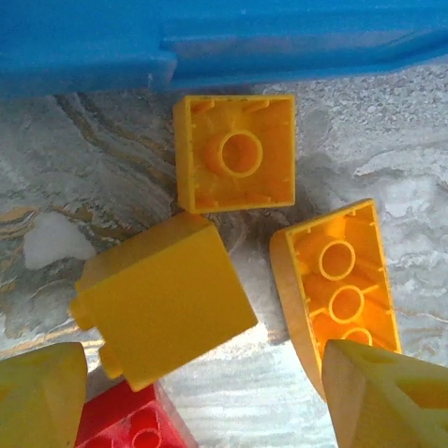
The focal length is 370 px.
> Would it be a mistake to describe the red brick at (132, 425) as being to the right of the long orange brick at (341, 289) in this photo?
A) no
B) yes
B
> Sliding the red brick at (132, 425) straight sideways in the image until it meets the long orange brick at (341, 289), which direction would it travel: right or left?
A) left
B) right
B
